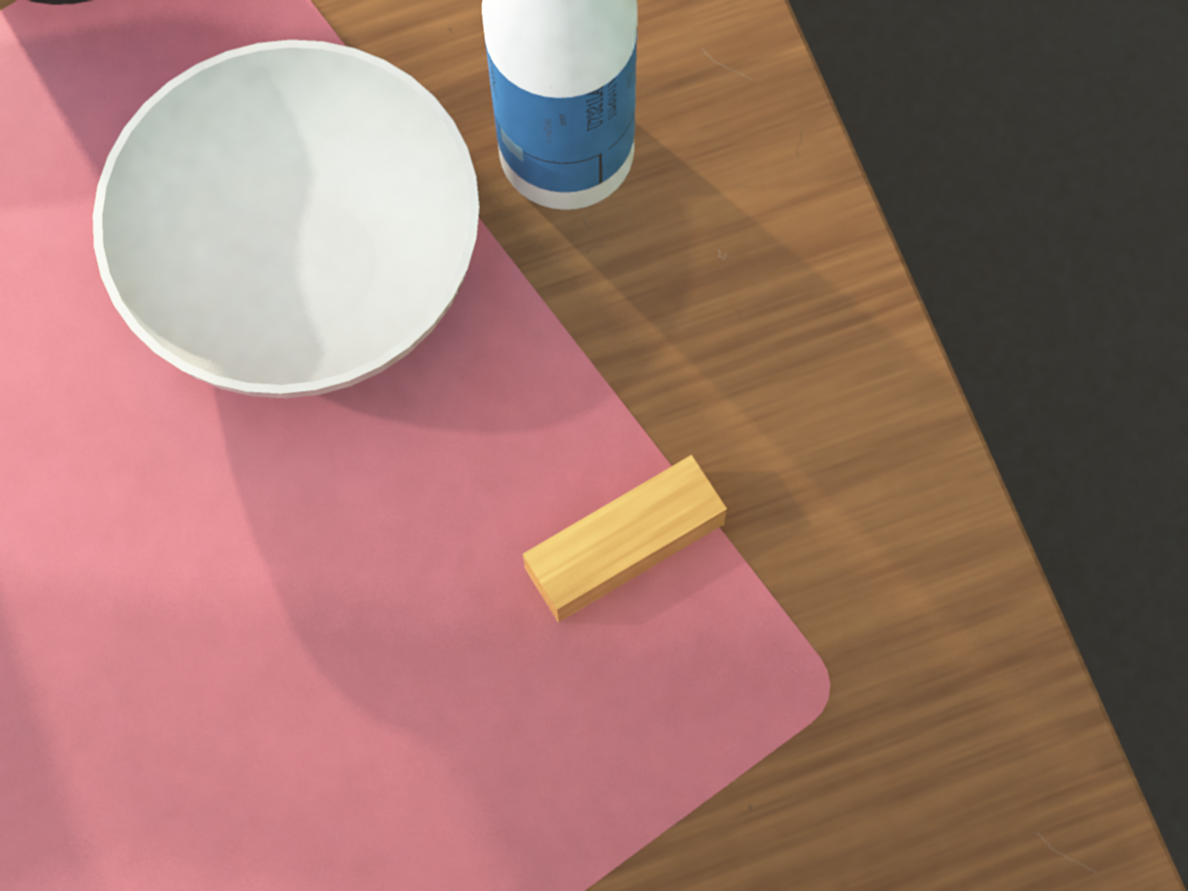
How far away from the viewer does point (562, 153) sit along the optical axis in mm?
725

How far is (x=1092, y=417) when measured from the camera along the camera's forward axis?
1473 millimetres

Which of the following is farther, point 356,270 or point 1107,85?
point 1107,85

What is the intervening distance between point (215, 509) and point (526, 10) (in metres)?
0.214

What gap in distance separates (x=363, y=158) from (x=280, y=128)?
0.033 metres

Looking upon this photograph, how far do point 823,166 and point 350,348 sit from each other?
0.192m

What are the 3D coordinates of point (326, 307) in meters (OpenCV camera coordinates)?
(-0.099, -0.051, 0.754)

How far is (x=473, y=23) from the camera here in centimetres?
79.5

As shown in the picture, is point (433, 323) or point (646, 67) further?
point (646, 67)

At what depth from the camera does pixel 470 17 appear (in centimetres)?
79.6

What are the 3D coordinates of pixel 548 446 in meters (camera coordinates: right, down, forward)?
(-0.016, 0.001, 0.740)

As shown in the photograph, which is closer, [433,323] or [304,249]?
[433,323]

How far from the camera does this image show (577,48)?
664 millimetres

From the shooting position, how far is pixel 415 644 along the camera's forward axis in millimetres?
718

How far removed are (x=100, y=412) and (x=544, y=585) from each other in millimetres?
179

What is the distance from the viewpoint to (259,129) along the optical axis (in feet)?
2.493

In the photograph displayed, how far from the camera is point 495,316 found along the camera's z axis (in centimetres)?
75.6
